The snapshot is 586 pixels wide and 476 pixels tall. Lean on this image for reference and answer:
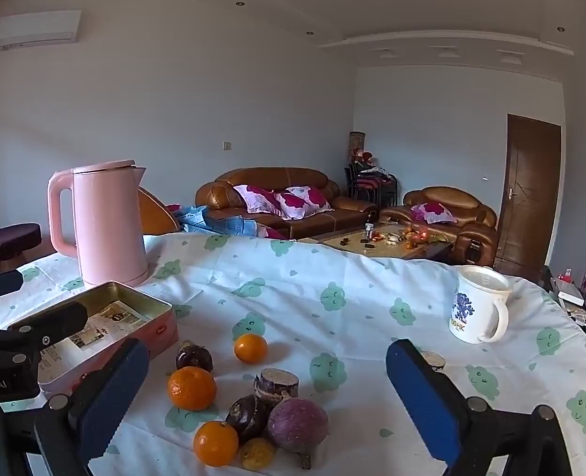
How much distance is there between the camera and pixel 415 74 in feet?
12.333

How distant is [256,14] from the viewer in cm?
272.2

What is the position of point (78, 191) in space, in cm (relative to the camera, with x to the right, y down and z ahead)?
(-36.6, -8.8, 39.2)

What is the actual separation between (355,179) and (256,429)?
4.254 meters

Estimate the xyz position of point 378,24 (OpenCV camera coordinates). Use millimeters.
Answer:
(1160, -2752, 2848)

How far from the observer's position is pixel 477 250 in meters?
2.714

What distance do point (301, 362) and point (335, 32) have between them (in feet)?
13.826

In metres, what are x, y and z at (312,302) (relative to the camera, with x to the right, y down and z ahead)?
(0.034, 0.105, 0.468)

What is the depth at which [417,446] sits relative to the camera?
7.68 inches

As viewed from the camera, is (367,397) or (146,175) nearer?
(367,397)

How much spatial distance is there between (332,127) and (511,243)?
319.6 cm

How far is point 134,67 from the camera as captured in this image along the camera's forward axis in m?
2.034

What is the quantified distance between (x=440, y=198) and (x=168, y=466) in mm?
3990

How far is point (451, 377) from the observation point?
286mm

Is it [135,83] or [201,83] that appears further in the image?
[201,83]

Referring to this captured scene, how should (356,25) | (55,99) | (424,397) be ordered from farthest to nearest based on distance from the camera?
1. (356,25)
2. (55,99)
3. (424,397)

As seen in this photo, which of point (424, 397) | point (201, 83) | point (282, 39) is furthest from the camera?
point (282, 39)

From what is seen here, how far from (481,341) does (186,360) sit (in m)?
0.412

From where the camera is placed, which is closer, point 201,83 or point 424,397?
point 424,397

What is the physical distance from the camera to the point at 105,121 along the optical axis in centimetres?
198.7

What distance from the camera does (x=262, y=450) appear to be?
0.577 ft

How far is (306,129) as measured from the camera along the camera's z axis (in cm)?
385.7

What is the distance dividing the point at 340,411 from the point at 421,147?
4463mm
